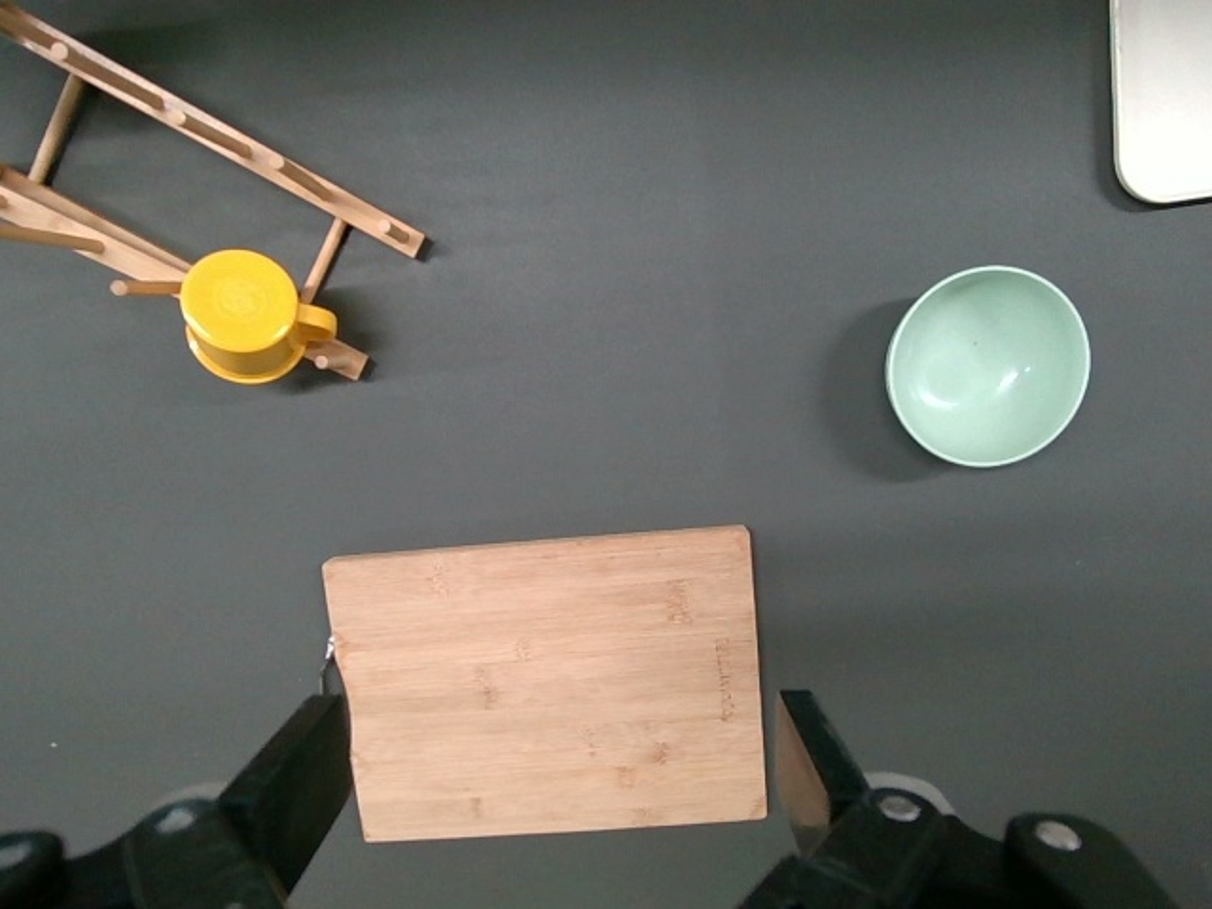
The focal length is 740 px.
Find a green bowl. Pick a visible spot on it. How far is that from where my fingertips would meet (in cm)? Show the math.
Where the fingertips would meet: pixel (565, 740), depth ≈ 16.4 cm
Green bowl: pixel (991, 351), depth ≈ 53.3 cm
Forward = object depth − fingertip depth = 53.3 − 16.4 = 36.9 cm
Right of the fingertips ≈ 28.8 cm
Down from the fingertips ≈ -14.4 cm
Straight-line distance = √(forward² + right² + down²) = √(36.9² + 28.8² + (-14.4)²) = 49.0 cm
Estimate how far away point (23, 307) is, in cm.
56.0
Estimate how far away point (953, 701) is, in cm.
57.8
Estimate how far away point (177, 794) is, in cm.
60.9
